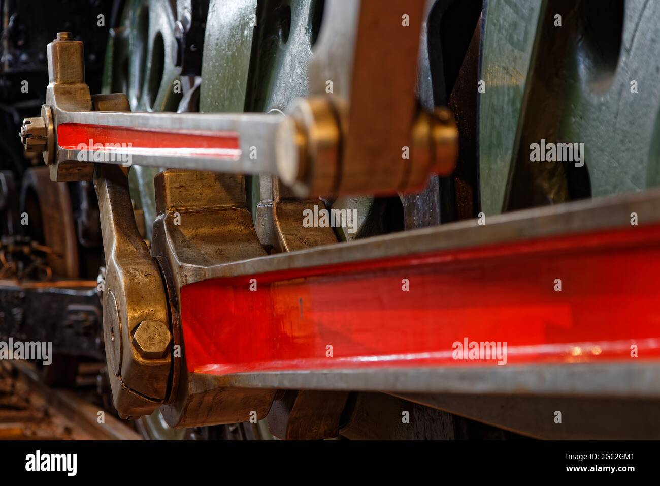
required jaw opening for the hexagonal nut near (152, 339)	0.07 metres.
range to the hexagonal nut near (152, 339)	2.21 metres.
